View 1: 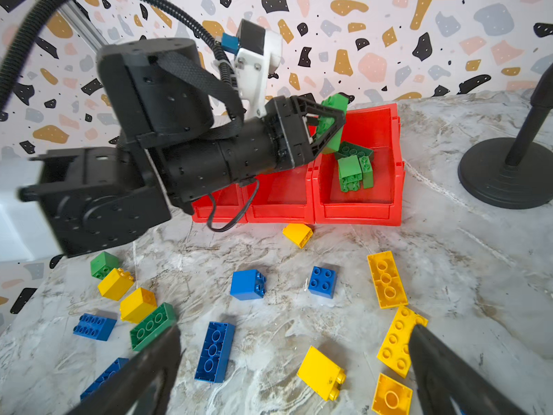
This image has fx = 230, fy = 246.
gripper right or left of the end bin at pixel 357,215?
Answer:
left
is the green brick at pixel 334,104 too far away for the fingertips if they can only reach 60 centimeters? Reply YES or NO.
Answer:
NO
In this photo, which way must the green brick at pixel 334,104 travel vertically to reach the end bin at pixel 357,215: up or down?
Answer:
down
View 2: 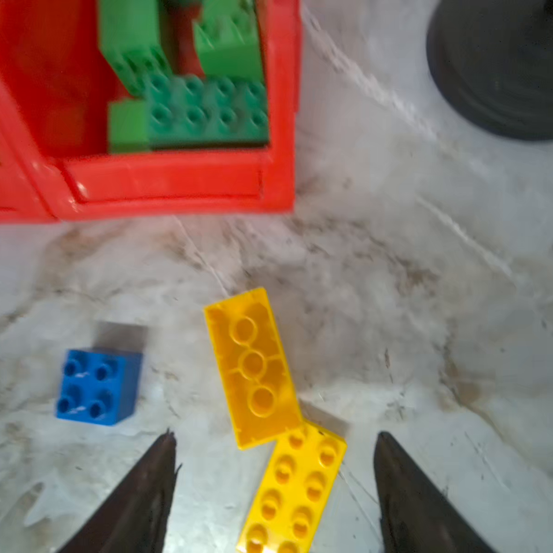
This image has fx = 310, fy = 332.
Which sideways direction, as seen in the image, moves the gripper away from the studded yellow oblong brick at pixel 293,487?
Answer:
left
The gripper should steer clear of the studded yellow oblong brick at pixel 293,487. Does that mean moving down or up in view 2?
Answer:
up
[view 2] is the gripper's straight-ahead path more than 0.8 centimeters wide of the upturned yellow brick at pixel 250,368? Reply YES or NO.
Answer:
YES
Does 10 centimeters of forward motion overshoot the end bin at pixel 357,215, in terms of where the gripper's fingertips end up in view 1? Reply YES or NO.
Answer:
NO
